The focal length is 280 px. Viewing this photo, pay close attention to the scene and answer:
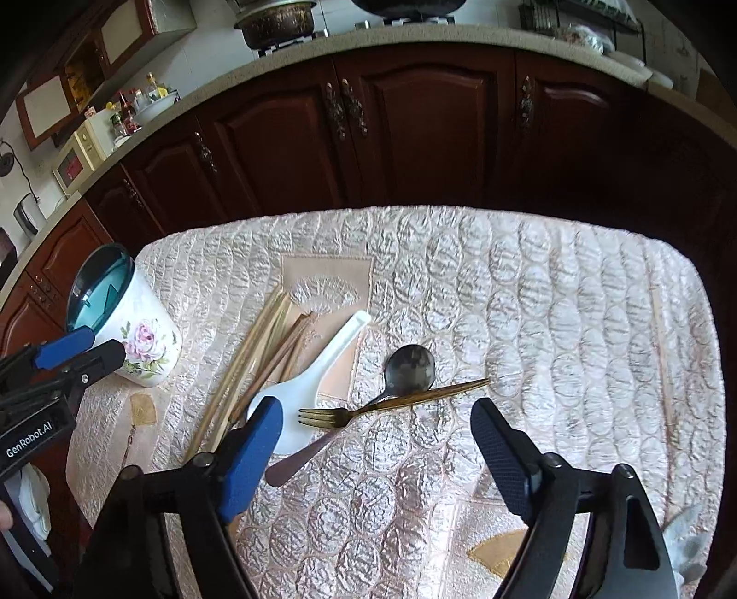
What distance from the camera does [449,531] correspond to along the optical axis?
14.5 cm

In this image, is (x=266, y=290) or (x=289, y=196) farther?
(x=289, y=196)

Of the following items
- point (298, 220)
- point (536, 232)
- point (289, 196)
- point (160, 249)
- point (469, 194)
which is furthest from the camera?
point (289, 196)

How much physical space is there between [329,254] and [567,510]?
0.874 ft

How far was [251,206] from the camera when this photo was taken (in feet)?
2.520

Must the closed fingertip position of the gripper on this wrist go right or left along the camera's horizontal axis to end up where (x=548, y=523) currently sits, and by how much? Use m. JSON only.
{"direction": "right", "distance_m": 0.040}

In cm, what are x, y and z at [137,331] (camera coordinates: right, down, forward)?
(-23.2, 0.3, 21.0)

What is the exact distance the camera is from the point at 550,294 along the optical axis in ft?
0.690

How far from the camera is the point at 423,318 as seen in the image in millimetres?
240

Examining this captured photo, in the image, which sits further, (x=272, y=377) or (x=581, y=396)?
(x=272, y=377)

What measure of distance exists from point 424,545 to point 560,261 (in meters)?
0.249

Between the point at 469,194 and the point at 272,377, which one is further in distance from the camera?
the point at 469,194

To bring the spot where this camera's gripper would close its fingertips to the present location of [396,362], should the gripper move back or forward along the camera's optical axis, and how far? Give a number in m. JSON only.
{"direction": "forward", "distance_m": 0.088}

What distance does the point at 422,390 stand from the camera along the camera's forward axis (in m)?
0.205

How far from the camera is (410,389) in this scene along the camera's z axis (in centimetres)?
20.6

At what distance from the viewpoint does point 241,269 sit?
0.300 metres

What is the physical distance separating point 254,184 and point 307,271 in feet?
2.030

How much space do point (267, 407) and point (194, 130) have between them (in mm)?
851

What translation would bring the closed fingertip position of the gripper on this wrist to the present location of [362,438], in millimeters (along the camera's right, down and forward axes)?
(-8, 45, 67)

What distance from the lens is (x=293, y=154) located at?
0.624 metres

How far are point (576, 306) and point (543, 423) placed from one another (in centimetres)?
10.7

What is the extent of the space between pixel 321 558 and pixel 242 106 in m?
0.845

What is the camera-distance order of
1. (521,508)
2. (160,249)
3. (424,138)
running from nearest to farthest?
(521,508), (160,249), (424,138)

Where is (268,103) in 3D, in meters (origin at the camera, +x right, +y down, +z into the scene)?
(-0.250, -0.544, 0.497)

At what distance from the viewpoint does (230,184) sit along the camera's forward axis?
2.293 feet

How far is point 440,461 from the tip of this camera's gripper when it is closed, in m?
0.085

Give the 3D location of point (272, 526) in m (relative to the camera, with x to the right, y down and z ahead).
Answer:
(-0.074, 0.148, 0.164)
